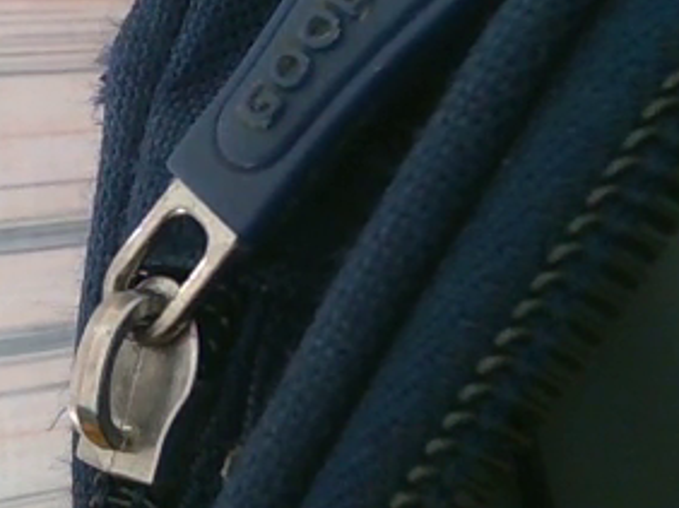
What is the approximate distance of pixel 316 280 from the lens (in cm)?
6.5

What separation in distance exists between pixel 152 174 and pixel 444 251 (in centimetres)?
2.6

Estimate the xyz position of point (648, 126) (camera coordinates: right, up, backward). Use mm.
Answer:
(17, 7, -55)

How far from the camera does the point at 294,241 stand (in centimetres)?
6.6

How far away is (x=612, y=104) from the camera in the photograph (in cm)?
5.5

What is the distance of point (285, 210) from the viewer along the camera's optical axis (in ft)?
0.209

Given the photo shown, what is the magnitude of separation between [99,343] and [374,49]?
0.091 ft

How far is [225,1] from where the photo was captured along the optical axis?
72mm

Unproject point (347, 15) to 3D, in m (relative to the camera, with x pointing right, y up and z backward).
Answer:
(0.000, 0.016, -0.063)

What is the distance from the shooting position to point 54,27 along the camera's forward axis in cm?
59.4

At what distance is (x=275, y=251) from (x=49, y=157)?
22.57 inches

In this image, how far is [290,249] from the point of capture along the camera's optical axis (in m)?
0.066

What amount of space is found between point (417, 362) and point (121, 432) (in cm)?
2.3

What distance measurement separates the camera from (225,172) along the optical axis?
6.5 centimetres

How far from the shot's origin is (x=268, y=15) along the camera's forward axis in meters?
0.072

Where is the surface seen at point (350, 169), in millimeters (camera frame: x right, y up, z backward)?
(1, 6, -65)
